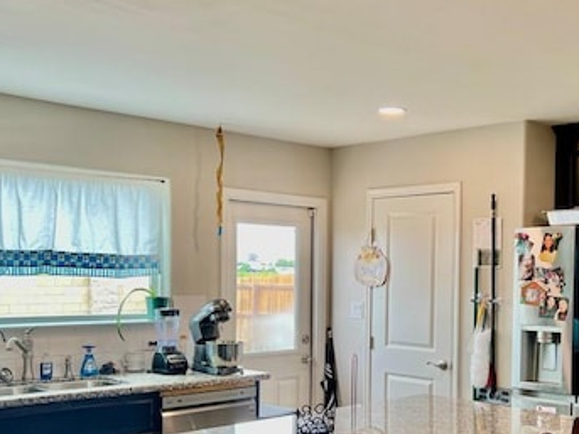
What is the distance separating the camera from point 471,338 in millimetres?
4658

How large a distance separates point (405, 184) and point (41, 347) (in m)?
2.49

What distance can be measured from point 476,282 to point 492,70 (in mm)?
1674

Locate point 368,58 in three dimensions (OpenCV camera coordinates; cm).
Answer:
(35, -68, 333)

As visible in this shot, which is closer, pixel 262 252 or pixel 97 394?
pixel 97 394

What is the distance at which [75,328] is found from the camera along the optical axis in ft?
14.6

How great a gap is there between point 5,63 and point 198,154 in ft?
5.20

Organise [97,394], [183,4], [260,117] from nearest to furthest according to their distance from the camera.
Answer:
[183,4] → [97,394] → [260,117]

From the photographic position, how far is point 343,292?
5581mm

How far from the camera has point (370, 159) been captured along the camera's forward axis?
547 cm

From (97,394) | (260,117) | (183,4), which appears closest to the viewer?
(183,4)

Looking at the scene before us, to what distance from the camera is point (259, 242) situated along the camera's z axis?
5371 mm

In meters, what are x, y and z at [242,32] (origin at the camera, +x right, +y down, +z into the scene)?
(-0.17, -0.70, 3.06)

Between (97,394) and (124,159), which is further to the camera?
(124,159)

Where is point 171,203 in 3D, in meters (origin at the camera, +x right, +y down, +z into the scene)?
(-0.73, -0.08, 4.91)

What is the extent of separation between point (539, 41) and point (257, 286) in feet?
9.52

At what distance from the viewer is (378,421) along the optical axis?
2.98m

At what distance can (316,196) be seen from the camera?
568cm

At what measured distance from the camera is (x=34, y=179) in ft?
14.5

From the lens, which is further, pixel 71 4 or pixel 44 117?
pixel 44 117

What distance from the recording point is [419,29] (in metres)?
2.91

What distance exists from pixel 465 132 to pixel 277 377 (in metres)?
2.14

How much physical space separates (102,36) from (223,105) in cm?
126
